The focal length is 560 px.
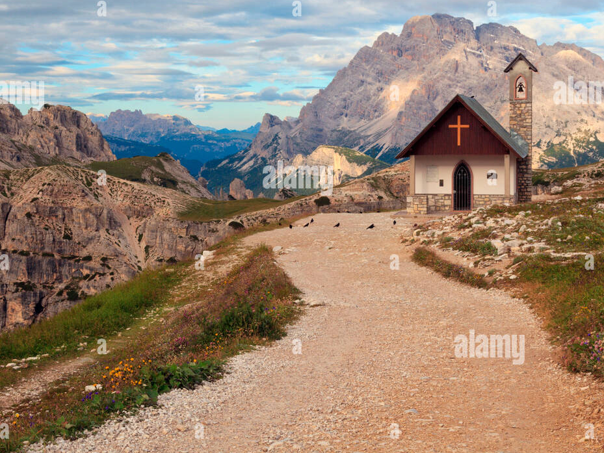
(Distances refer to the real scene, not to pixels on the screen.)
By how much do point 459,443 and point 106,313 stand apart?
21.1 meters

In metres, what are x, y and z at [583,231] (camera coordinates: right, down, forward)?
(13.24, 0.24, 26.45)

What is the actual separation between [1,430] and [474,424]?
28.4ft

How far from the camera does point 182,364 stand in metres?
13.7

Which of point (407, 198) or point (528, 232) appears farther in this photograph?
point (407, 198)

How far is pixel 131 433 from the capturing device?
1015 cm

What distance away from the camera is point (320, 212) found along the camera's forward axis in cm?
6088

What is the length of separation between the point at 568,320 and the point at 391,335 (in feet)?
16.6

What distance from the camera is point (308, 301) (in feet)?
72.7

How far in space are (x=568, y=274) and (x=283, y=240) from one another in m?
21.6

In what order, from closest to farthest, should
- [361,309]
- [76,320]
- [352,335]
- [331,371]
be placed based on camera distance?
[331,371] → [352,335] → [361,309] → [76,320]

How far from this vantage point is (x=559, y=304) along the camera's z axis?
17775 millimetres

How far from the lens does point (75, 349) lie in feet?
77.0

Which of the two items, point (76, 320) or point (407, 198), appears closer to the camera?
point (76, 320)

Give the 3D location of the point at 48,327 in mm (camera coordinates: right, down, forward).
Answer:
(-11598, 4603, 25668)

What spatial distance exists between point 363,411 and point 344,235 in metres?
28.2

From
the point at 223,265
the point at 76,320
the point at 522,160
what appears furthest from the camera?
the point at 522,160

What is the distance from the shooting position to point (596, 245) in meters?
24.0

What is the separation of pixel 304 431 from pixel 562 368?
684 centimetres

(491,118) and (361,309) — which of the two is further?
(491,118)

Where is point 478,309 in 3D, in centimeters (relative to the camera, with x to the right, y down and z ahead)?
(623, 290, 1985)

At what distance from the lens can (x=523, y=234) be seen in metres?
28.1

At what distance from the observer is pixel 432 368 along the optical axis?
46.6 feet
